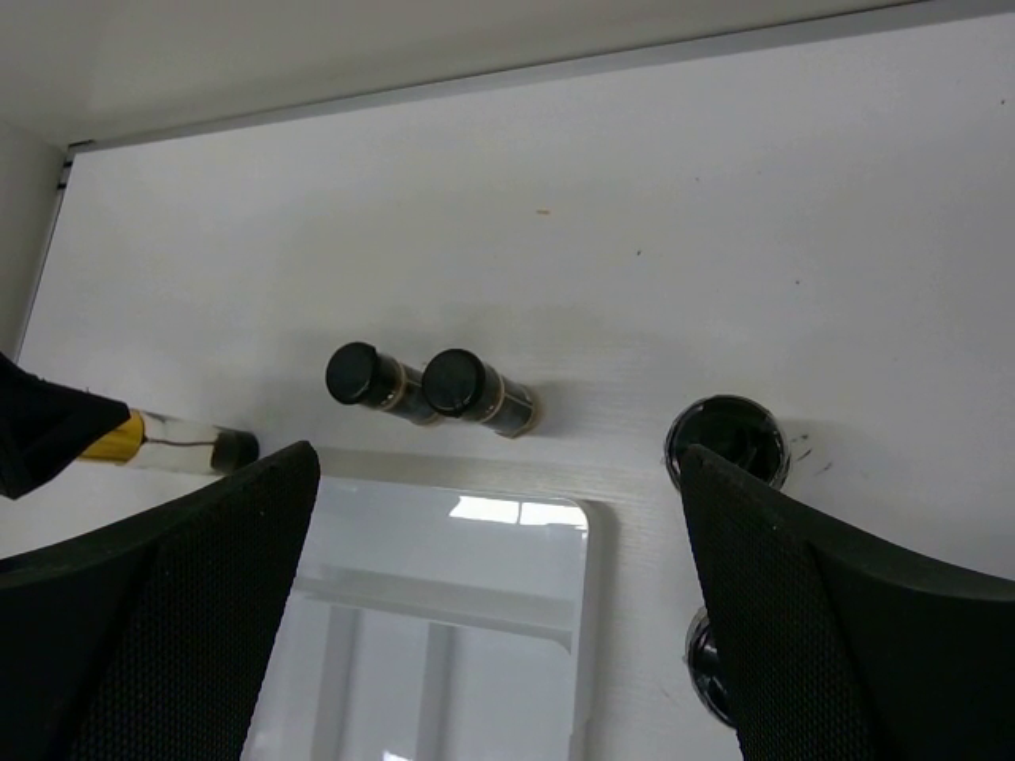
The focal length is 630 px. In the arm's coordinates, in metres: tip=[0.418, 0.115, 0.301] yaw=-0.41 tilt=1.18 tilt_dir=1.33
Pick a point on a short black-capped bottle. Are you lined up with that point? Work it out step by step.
Short black-capped bottle: at (463, 387)
Spot straight below the gripper: (677, 516)
Gap right in the picture ~ -0.102 m
Gap up in the picture ~ 0.068 m
Picture right, in the arm's axes = (cos(yaw), sin(yaw)) = (cos(-0.41), sin(-0.41)) = (0.917, -0.399)
Picture up, in the arm's axes = (-sin(yaw), cos(yaw)) = (0.399, 0.917)
Move = gap right * picture right + gap up * picture up = -0.102 * (0.917, -0.399) + 0.068 * (0.399, 0.917) = (-0.066, 0.103) m
Goal = tip + move = (0.418, 0.115) + (-0.066, 0.103) = (0.352, 0.218) m
Distance to move = sqrt((-0.066)**2 + 0.103**2) = 0.122 m
Lined up (within 0.02 m)? 0.122 >= 0.02, so no
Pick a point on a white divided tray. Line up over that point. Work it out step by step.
White divided tray: at (435, 641)
Spot straight below the gripper: (677, 516)
Gap right in the picture ~ -0.172 m
Gap up in the picture ~ -0.086 m
Picture right, in the arm's axes = (cos(yaw), sin(yaw)) = (cos(-0.41), sin(-0.41)) = (0.917, -0.399)
Picture up, in the arm's axes = (-sin(yaw), cos(yaw)) = (0.399, 0.917)
Move = gap right * picture right + gap up * picture up = -0.172 * (0.917, -0.399) + (-0.086) * (0.399, 0.917) = (-0.192, -0.010) m
Goal = tip + move = (0.418, 0.115) + (-0.192, -0.010) = (0.226, 0.105) m
Distance to move = sqrt((-0.192)**2 + (-0.010)**2) = 0.192 m
Lined up before moving (within 0.02 m)? 0.192 >= 0.02, so no
